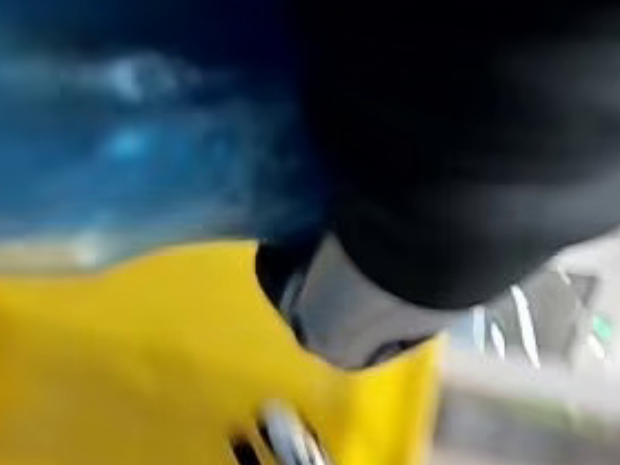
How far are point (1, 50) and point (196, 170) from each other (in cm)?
3.0

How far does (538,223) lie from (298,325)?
0.165ft

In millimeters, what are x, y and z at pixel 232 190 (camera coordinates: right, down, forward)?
(-12, -6, 99)

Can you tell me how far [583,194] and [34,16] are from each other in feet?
0.21

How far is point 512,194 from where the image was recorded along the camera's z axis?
0.07 metres

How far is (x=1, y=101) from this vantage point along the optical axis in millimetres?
92

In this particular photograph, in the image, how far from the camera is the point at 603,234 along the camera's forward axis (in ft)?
0.27

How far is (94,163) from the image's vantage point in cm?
10.2

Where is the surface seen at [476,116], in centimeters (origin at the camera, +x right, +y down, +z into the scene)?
(1.5, -1.0, 6.7)

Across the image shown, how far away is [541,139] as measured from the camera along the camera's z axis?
0.07m

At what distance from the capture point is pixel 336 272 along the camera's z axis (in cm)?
9.7

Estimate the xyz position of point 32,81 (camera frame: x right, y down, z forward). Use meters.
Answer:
(-0.037, -0.020, 0.088)

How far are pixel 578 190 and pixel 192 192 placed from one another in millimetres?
51

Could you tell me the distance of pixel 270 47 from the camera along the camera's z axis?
86mm

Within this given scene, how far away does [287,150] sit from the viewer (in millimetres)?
96

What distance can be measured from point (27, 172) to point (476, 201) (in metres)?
0.07

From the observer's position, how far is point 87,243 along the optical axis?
0.352 feet
